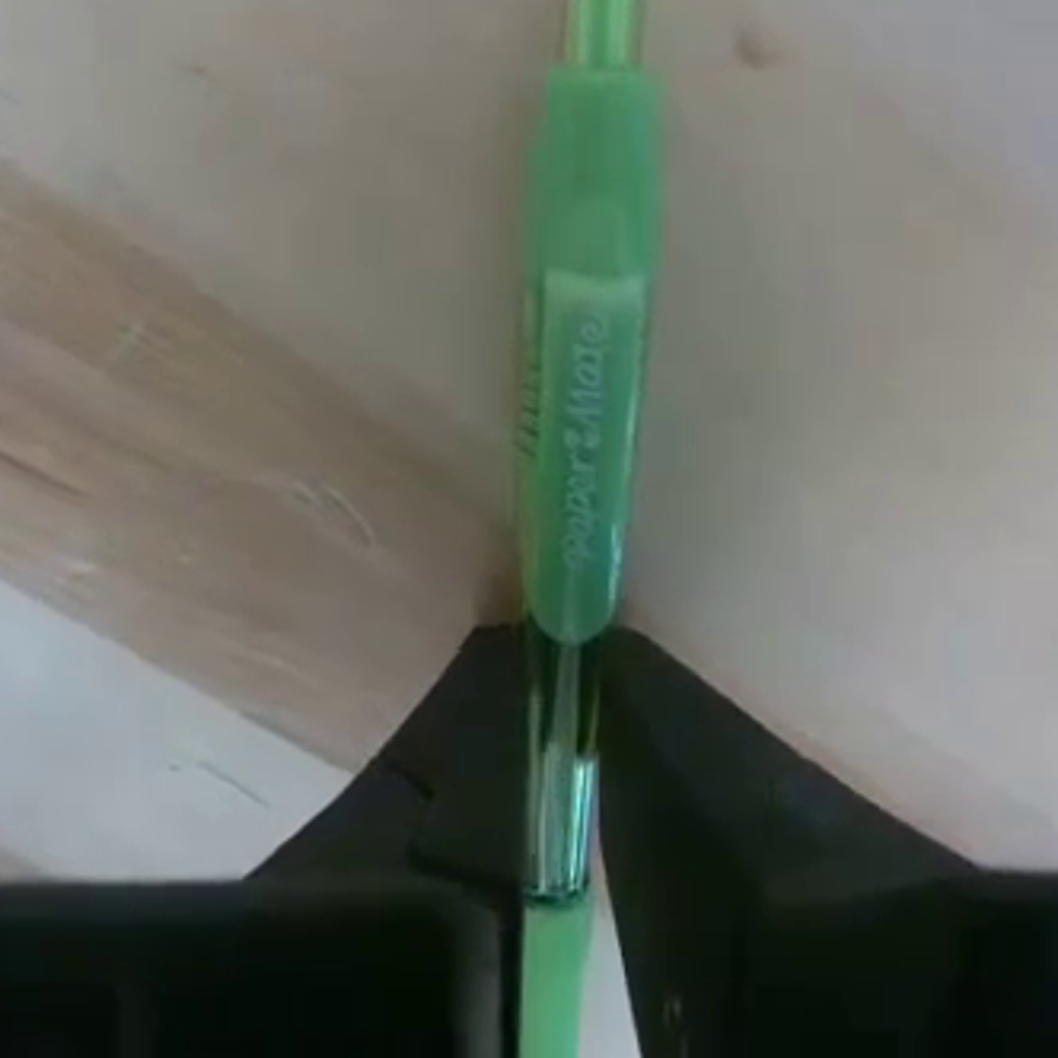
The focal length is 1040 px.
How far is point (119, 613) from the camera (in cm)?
11.1
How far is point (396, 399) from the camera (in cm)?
9.9
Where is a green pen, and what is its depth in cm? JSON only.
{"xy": [591, 275], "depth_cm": 8.9}
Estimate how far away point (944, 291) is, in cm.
9.4
